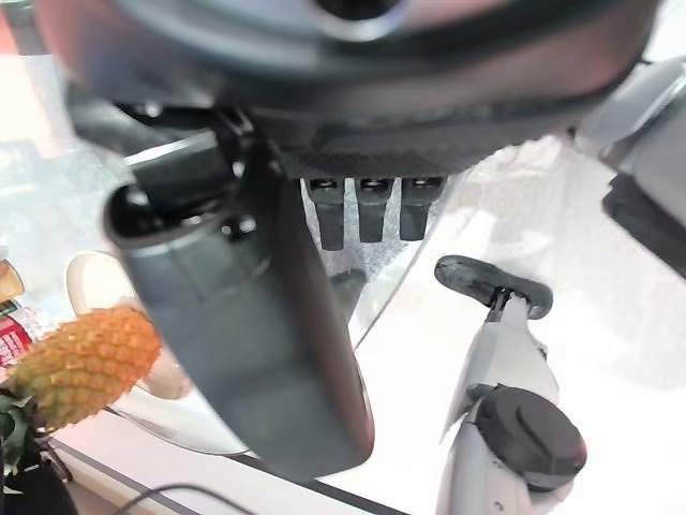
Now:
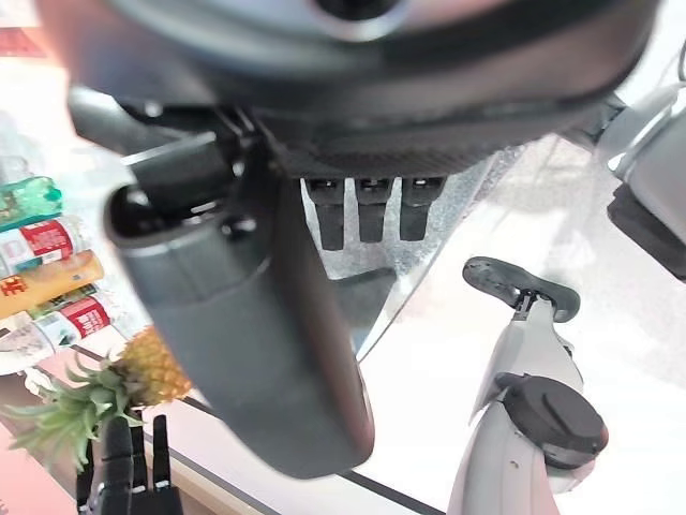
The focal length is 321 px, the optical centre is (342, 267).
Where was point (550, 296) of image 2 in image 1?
[524, 293]
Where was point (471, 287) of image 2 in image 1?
[443, 286]
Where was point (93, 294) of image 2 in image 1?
[12, 313]
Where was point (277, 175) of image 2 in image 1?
on the gripper
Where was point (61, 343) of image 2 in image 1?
out of view
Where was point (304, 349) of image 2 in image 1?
on the gripper
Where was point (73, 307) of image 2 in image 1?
out of view
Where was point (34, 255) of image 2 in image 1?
out of view
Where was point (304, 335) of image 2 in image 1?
on the gripper
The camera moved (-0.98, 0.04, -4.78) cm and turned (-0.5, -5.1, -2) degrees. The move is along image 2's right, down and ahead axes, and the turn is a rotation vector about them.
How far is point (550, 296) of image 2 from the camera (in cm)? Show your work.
Same point in image 1: (524, 293)
Lens distortion: small
Without the rotation = (524, 293) rotated by (0.5, 5.1, 2) degrees = (563, 299)
Parallax in x = 563 - 550 = 13 px
Pixels from centre = 563 - 342 = 221 px
Depth = (focal length * move right - pixels from centre * move ahead) / parallax = (321 * (-0.98) - 221 * (-4.78)) / 13 = (-314.58 - (-1056.38)) / 13 = 741.8 / 13 = 57.1 cm
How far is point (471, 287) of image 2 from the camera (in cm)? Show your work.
Same point in image 1: (443, 286)
Lens distortion: small
Without the rotation = (443, 286) rotated by (0.5, 5.1, 2) degrees = (475, 288)
Parallax in x = 475 - 471 = 4 px, too small to triangulate
Depth by eye ~ 64.3 cm
